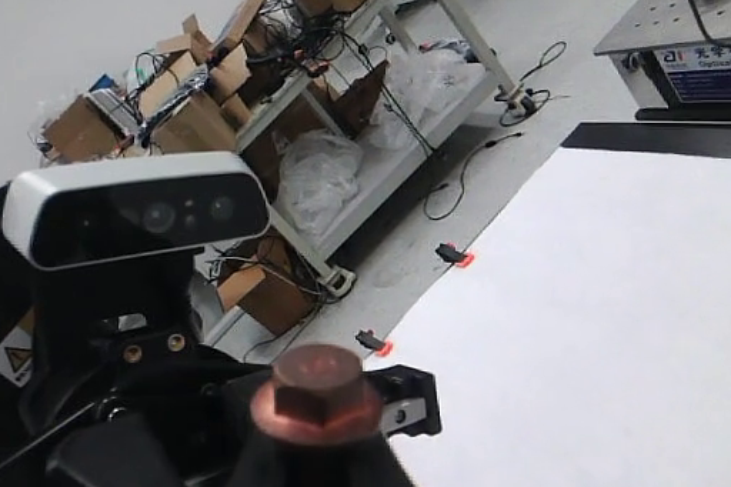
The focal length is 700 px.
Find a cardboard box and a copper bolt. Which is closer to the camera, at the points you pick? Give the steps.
Cardboard box: pixel (270, 299), depth: about 254.3 cm
Copper bolt: pixel (319, 402), depth: about 10.9 cm
Comparison: 10.9 < 254.3
Closer: copper bolt
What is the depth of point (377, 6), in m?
2.503
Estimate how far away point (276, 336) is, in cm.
267.2
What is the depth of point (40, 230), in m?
0.187
